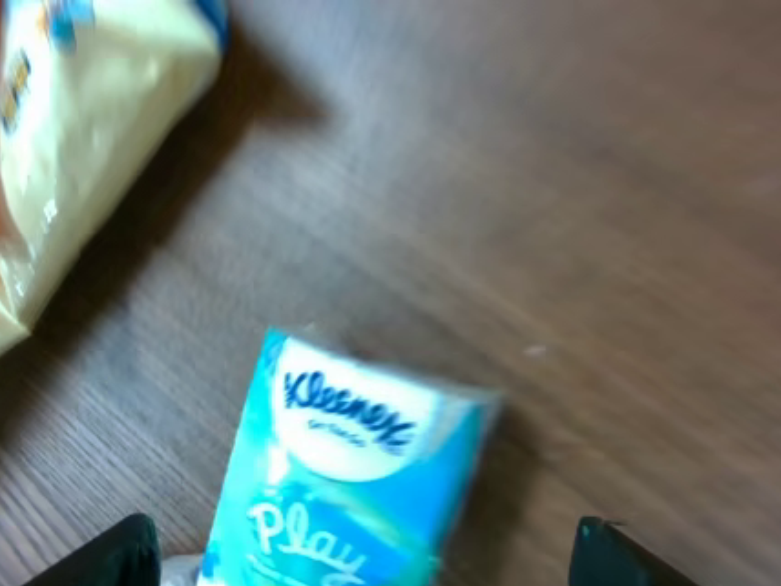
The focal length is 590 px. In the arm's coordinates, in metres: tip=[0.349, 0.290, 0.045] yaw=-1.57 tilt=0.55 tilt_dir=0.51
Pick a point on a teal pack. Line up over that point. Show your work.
Teal pack: at (360, 435)
Going straight down, the gripper lands at: (402, 504)
Gap right in the image: about -0.009 m
Gap up in the image: about 0.014 m
Image right, in the arm's axes = (cos(yaw), sin(yaw)) = (cos(-1.57), sin(-1.57)) = (0.001, -1.000)
Image up, in the arm's axes = (-sin(yaw), cos(yaw)) = (1.000, 0.001)
Move = gap right * image right + gap up * image up = -0.009 * (0.001, -1.000) + 0.014 * (1.000, 0.001) = (0.014, 0.009) m
New position = tip + move = (0.349, 0.290) + (0.014, 0.009) = (0.363, 0.299) m
Length of the move = sqrt(0.014^2 + 0.009^2) = 0.017 m
Already lined up (within 0.02 m)? 0.017 < 0.02, so yes
